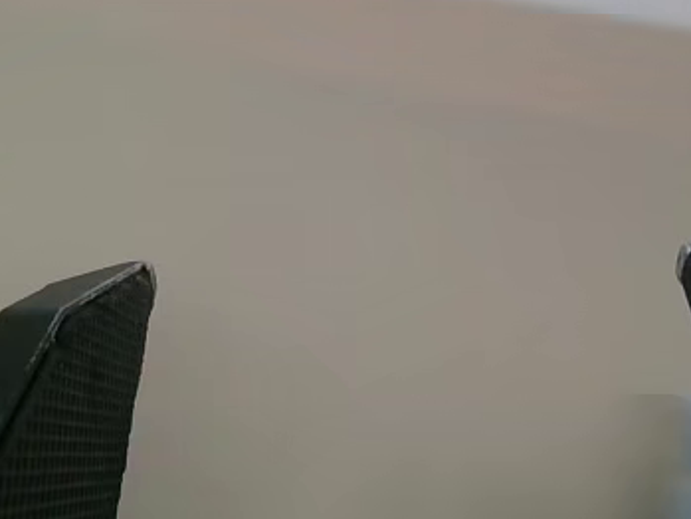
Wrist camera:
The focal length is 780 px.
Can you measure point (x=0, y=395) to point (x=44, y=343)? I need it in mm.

7mm.

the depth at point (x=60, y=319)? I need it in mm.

75mm.

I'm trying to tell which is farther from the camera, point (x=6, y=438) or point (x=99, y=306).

Point (x=99, y=306).

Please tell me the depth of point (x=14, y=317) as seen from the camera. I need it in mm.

75mm.

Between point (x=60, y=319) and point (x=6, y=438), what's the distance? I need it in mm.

14mm.

